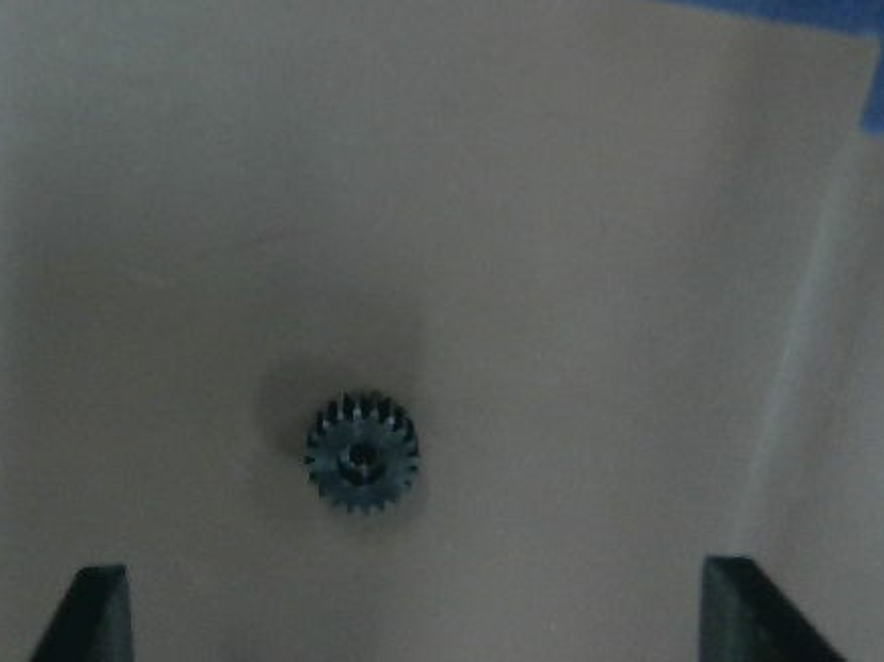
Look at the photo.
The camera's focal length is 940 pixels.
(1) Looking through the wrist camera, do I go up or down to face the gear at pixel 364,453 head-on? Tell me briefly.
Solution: The answer is up.
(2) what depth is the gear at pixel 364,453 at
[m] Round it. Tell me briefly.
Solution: Depth: 0.18 m.
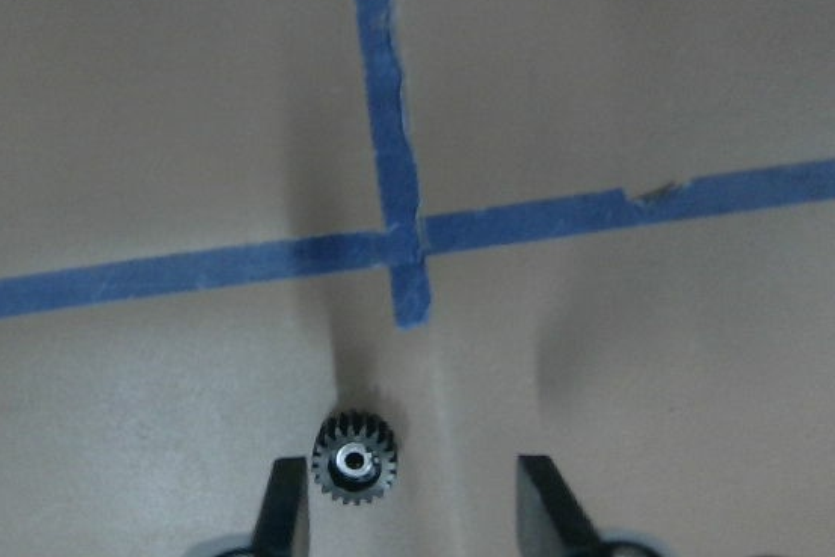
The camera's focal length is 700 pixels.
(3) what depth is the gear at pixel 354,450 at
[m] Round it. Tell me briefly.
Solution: Depth: 0.18 m.
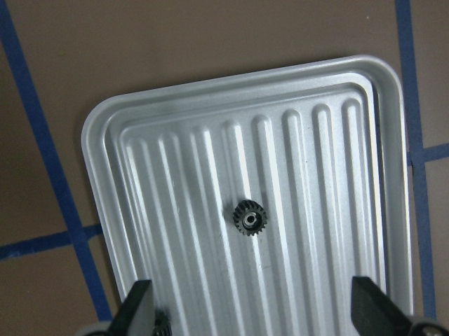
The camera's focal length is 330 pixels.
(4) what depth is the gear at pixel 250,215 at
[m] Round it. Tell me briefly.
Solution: Depth: 0.22 m.
